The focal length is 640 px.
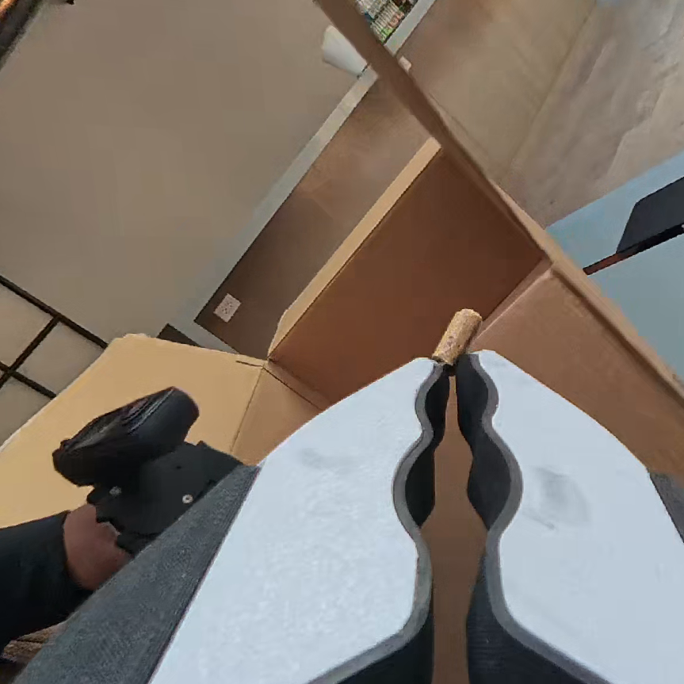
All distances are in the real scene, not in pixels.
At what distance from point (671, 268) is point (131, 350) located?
0.62 meters

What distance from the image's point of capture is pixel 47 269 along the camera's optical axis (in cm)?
476.0

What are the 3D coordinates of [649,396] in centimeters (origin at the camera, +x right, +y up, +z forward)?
(15.4, -2.7, 29.3)

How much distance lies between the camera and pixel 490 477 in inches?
3.89

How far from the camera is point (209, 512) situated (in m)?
0.09

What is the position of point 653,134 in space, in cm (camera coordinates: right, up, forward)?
(137.3, 90.1, 267.7)

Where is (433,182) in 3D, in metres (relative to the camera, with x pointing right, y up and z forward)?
(0.070, 0.111, 0.461)

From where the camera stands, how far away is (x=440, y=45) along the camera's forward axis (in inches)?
153.67

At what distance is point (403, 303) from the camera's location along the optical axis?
52.6 cm

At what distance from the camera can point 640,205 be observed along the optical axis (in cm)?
78.2

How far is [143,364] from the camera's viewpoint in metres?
0.77

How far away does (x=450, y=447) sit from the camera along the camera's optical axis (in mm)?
324

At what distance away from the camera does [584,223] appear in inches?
34.88
